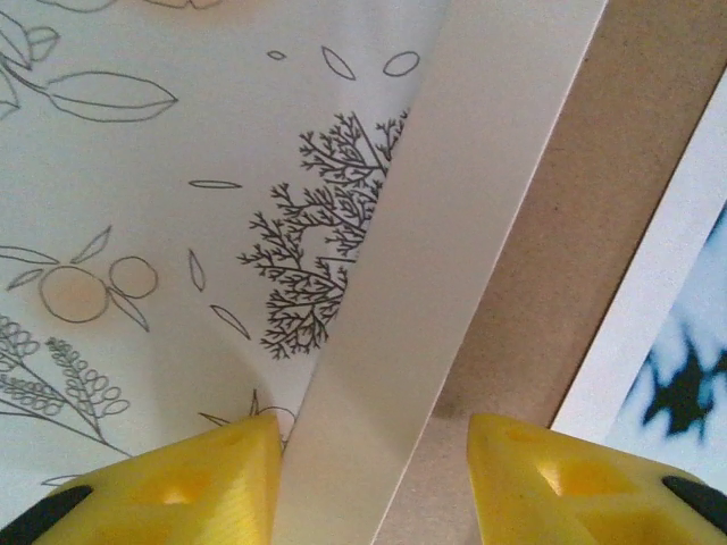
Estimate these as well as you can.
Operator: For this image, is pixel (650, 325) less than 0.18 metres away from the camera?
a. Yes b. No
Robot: a
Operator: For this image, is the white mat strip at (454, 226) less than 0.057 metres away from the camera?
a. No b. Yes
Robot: a
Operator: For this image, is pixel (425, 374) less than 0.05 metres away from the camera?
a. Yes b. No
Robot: b
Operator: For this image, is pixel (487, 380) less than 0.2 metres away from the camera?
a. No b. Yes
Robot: b
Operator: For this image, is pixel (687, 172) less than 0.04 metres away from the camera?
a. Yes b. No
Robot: b
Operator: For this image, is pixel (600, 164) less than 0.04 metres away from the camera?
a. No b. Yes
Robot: a
